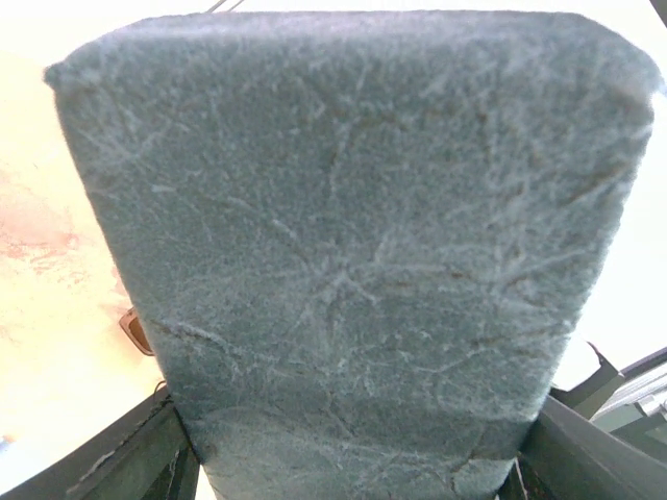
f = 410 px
Point (398, 343) sits 0.06 m from the camera.
Point (227, 393) and point (125, 383) differ in depth, and the closer of them is point (227, 393).
Measured from the camera, point (495, 433) is 0.06 m away.
The real-world distance between point (219, 310) and point (227, 393) is approximately 0.02 m.
The camera is separated from point (219, 310) by 0.06 m.
